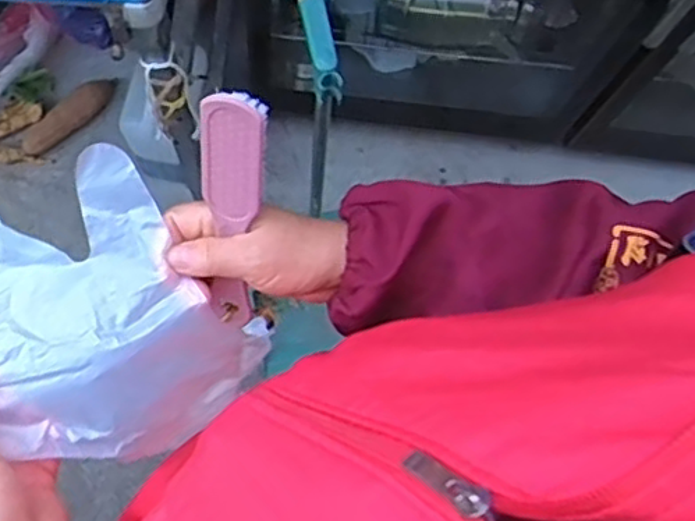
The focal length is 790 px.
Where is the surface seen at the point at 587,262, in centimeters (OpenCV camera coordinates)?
(12.1, 0.0, 43.6)

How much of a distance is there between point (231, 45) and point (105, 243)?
88.5cm

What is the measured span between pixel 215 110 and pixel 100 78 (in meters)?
1.188

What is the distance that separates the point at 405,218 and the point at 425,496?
0.815 feet

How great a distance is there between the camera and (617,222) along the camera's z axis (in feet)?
1.465

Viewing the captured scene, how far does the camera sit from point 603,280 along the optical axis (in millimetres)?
442

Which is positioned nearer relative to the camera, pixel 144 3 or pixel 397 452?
pixel 397 452

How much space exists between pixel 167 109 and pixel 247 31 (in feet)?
1.180

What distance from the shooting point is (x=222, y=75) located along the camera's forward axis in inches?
51.34

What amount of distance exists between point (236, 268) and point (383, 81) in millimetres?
1075

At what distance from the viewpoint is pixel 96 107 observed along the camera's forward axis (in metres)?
1.388

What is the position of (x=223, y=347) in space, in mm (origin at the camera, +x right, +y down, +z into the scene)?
(-81, 55, 502)

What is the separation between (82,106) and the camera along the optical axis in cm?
137.9

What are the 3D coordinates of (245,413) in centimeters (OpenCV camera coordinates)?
(-4.7, 6.7, 35.4)

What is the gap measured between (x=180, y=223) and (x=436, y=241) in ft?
0.481

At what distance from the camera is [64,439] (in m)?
0.452

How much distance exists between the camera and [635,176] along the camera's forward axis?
153.4 cm

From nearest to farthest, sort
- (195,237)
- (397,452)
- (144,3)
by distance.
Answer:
(397,452) < (195,237) < (144,3)

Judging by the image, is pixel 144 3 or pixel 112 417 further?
pixel 144 3

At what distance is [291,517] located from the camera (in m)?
0.251

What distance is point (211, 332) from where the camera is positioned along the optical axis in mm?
481

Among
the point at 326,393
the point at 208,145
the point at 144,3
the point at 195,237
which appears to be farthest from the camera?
the point at 144,3

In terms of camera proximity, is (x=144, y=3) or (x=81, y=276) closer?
(x=81, y=276)
